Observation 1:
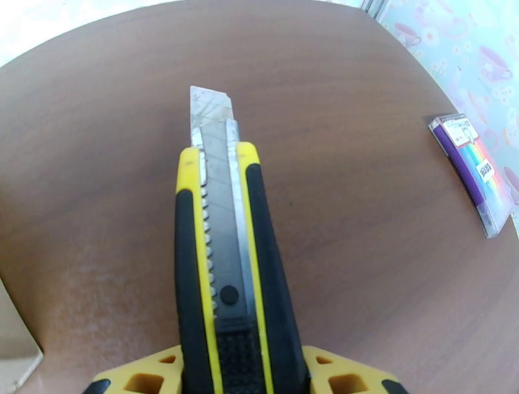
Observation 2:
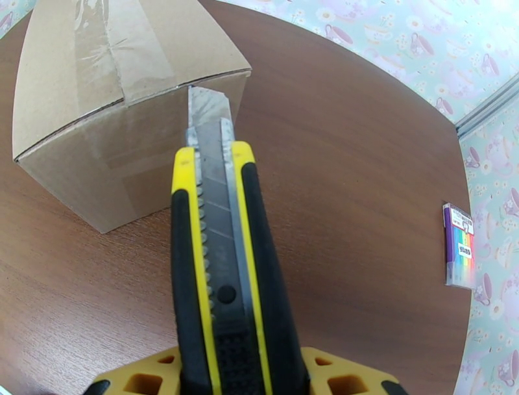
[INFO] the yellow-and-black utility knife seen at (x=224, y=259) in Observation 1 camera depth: 7.7 cm
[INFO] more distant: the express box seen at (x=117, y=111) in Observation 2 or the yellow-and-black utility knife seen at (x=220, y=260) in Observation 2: the express box
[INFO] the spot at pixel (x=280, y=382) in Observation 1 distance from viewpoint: 6.1 cm
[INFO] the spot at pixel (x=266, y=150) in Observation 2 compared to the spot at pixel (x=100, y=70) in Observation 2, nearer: the spot at pixel (x=100, y=70) in Observation 2
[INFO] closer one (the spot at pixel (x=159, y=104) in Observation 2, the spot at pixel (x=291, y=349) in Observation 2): the spot at pixel (x=291, y=349) in Observation 2
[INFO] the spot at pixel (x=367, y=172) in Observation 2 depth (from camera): 34.3 cm
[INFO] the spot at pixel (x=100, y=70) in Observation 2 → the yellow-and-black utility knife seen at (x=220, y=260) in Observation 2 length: 11.6 cm
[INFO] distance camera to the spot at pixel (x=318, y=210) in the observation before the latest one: 17.1 cm
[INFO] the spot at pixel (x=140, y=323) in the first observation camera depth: 13.1 cm
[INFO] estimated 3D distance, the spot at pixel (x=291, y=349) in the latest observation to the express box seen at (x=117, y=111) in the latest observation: 11.4 cm
